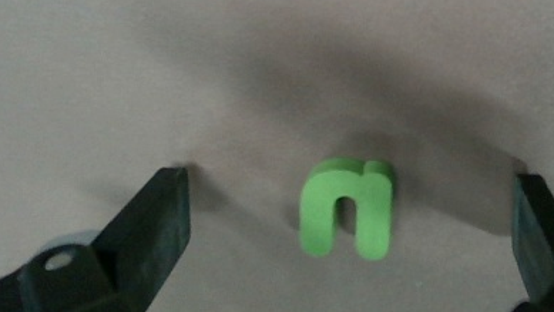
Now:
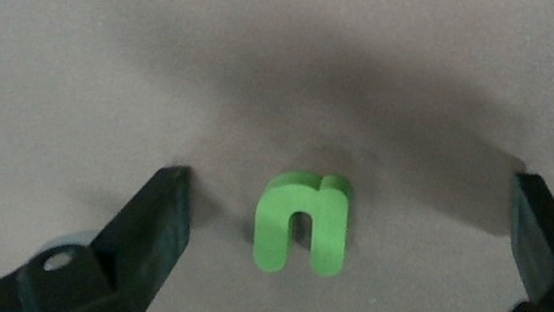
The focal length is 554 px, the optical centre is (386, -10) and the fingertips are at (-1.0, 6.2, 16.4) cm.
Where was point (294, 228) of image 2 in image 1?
[338, 213]
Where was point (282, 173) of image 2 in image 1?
[325, 159]
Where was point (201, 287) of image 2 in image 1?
[246, 273]
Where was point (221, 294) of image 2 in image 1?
[267, 280]
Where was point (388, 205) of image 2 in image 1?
[431, 189]
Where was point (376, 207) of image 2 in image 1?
[420, 191]
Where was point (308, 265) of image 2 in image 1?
[354, 250]
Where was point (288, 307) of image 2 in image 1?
[336, 291]
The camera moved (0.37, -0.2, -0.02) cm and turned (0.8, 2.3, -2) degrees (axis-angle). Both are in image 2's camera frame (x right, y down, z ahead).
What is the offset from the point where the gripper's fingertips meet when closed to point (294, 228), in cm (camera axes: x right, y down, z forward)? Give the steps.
Same point in image 1: (338, 213)
Lens distortion: small
Corrected for the turn = (338, 213) rotated by (-0.8, -2.3, 2) degrees = (307, 221)
Parallax in x = 307 − 294 = 13 px
Pixels from centre = 307 − 386 = -79 px
Depth = (focal length × move right − pixels from centre × move ahead) / parallax = (554 × 0.37 − (-79) × (-0.02)) / 13 = (204.98 − 1.58) / 13 = 203.4 / 13 = 15.6 cm
Right of the camera = (x − centre x) × depth / focal length = (294 − 386) × 15.6 / 554 = -2.6 cm
Down from the camera = (y − centre y) × depth / focal length = (228 − (-10)) × 15.6 / 554 = 6.7 cm
From the fingertips = (right, down, depth) − fingertips = (-2.6, 6.7, 15.6) − (-1.0, 6.2, 16.4) = (-1.6, 0.5, -0.8) cm
Is that point where the fingertips would close? yes
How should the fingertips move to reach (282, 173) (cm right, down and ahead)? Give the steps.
Same point in image 1: (325, 159)
Lens distortion: small
Corrected for the turn = (325, 159) rotated by (-0.8, -2.3, 2) degrees = (296, 166)
Parallax in x = 296 − 282 = 14 px
Pixels from centre = 296 − 386 = -90 px
Depth = (focal length × move right − pixels from centre × move ahead) / parallax = (554 × 0.37 − (-90) × (-0.02)) / 14 = (204.98 − 1.8) / 14 = 203.18 / 14 = 14.5 cm
Right of the camera = (x − centre x) × depth / focal length = (282 − 386) × 14.5 / 554 = -2.7 cm
Down from the camera = (y − centre y) × depth / focal length = (173 − (-10)) × 14.5 / 554 = 4.8 cm
From the fingertips = (right, down, depth) − fingertips = (-2.7, 4.8, 14.5) − (-1.0, 6.2, 16.4) = (-1.7, -1.4, -1.9) cm
Is that point where the fingertips would close? maybe
